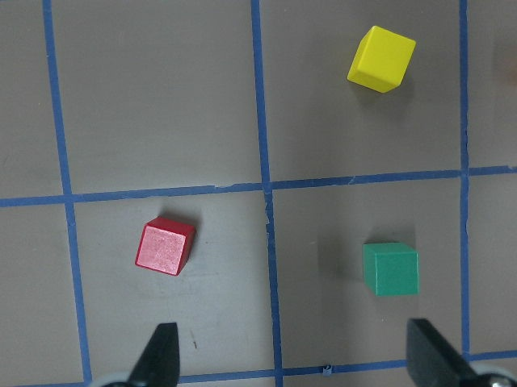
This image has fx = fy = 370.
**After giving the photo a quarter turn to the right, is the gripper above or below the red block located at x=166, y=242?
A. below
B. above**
A.

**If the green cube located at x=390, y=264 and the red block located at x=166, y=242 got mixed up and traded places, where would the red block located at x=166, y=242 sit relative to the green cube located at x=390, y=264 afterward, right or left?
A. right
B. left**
A.

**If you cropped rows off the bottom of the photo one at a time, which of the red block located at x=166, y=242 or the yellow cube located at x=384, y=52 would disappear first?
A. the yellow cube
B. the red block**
B.

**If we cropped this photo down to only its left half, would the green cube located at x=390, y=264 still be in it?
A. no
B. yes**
A.

